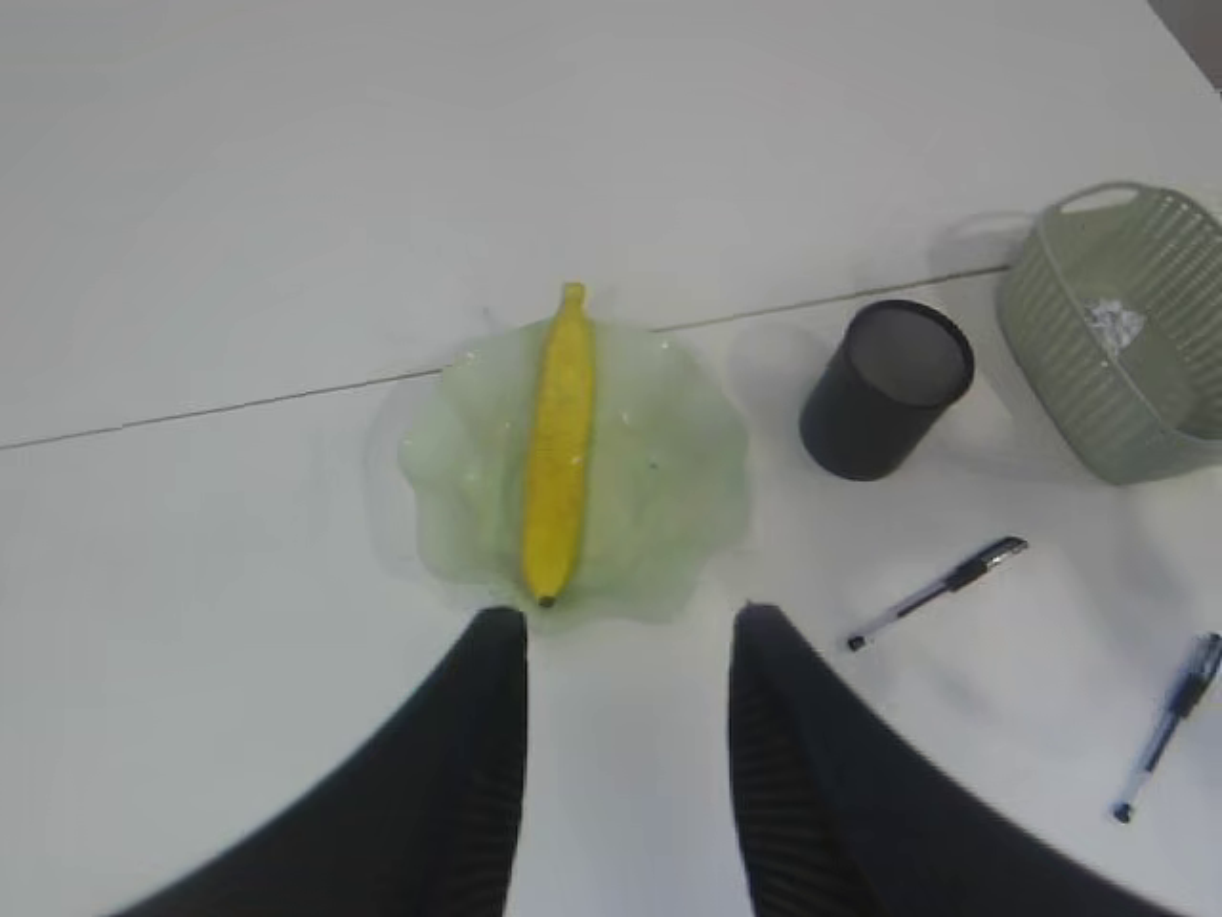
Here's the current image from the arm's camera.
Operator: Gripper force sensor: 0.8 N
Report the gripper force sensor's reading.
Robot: The gripper force sensor reads 0.8 N.
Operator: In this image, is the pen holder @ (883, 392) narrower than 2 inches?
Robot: no
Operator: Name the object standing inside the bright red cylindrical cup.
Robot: The cup is dark, not red, and looks empty.
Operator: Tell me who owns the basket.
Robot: Can't tell from the photo.
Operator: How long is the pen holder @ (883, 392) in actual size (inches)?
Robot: roughly 5 inches
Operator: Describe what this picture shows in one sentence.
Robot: A gripper's two dark fingers point at a white tabletop holding a banana on a pale green wavy-edged plate, a dark cylindrical cup, two pens and a grey-green basket.
